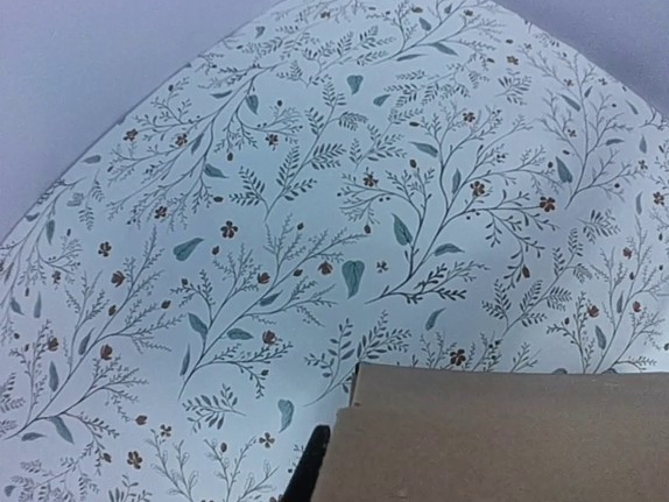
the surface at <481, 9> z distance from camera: 468 millimetres.
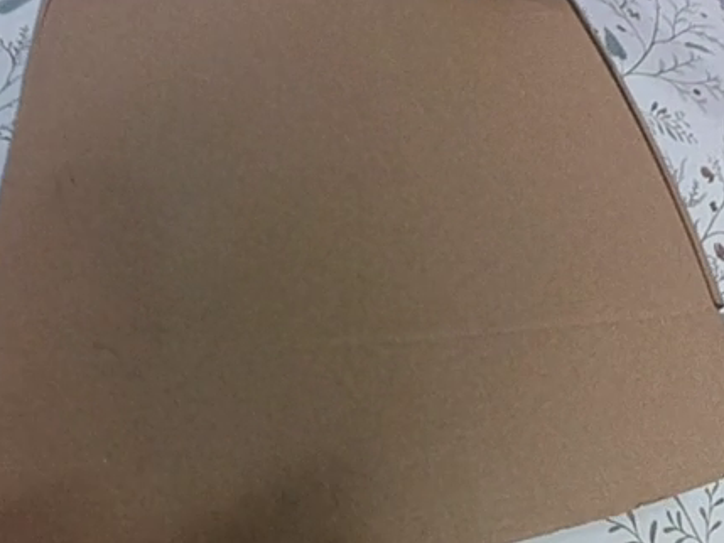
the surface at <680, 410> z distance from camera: 171 millimetres.
